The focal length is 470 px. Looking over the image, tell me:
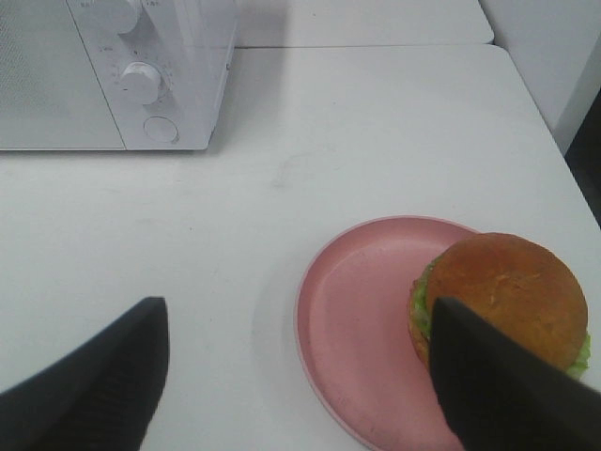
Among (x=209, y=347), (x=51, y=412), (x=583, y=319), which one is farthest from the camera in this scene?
(x=209, y=347)

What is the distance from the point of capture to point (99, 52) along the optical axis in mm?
442

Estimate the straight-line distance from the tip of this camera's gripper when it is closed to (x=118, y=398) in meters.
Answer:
0.047

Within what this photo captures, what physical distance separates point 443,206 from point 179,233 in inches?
10.59

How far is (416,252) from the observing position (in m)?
0.437

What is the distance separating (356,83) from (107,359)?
595mm

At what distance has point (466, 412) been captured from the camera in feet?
0.331

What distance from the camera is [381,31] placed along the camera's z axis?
0.720m

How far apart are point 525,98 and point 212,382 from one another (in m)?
0.506

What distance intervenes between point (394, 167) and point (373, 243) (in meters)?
0.122

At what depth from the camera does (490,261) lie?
1.034 ft

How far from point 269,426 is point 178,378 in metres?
0.083

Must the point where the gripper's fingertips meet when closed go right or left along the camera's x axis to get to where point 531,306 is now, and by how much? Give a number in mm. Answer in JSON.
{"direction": "right", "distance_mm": 142}

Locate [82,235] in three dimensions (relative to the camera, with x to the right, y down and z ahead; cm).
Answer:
(-21.9, 2.8, 47.3)

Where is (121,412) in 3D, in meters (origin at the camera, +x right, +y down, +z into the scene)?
(-0.034, 0.039, 0.090)

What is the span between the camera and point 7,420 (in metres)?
0.066

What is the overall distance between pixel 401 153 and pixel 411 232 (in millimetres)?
129

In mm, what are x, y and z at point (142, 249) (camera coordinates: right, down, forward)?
(-154, 41, 458)

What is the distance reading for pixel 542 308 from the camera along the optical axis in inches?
11.42

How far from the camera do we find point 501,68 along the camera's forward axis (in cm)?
64.9

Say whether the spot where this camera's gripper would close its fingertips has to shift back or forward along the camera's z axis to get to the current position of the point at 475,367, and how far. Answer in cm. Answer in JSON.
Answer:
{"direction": "back", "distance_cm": 2.4}

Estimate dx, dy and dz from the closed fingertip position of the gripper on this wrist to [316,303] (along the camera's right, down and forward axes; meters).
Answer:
(0.014, 0.051, 0.282)

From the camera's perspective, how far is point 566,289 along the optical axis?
11.63 inches

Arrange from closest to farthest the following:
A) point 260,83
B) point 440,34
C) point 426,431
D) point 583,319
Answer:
point 583,319
point 426,431
point 260,83
point 440,34

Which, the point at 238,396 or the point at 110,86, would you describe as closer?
the point at 238,396

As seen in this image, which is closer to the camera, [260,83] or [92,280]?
[92,280]

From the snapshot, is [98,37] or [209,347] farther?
[98,37]
